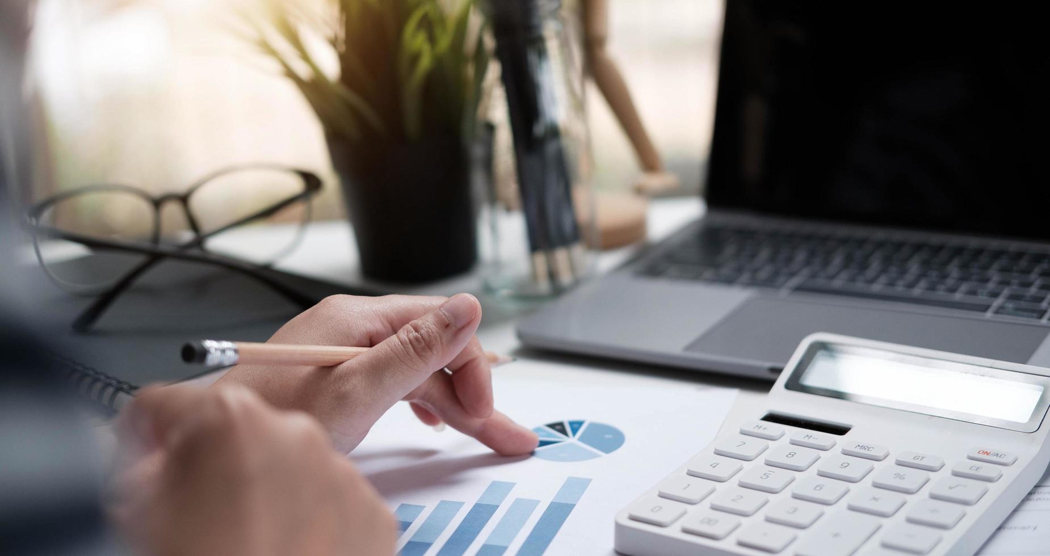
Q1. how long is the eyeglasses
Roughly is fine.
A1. 15 cm

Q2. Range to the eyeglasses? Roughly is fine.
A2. 68 cm

